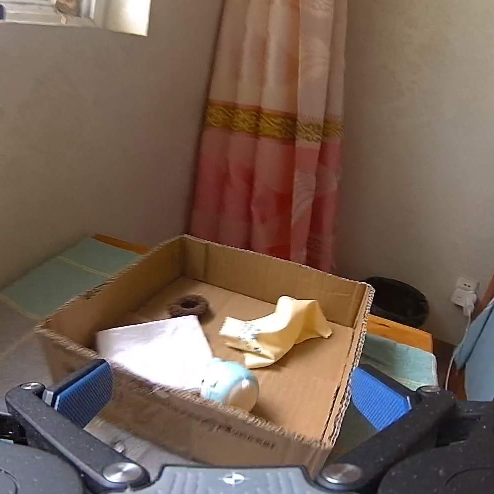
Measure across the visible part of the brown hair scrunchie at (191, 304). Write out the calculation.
Physical span ≈ 4.8 cm
Edge pixels: (167, 305), (208, 306)
Apparent span = √((208 − 167)² + (306 − 305)²) = 41 px
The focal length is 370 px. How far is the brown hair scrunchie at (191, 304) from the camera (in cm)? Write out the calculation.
Depth = focal length × physical span / apparent span = 370 × 4.8 / 41 = 43.3 cm
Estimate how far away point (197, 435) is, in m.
0.257
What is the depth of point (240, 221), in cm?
91.9
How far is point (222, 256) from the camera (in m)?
0.477
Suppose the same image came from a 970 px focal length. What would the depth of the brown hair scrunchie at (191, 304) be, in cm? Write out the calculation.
Depth = focal length × physical span / apparent span = 970 × 4.8 / 41 = 113.6 cm
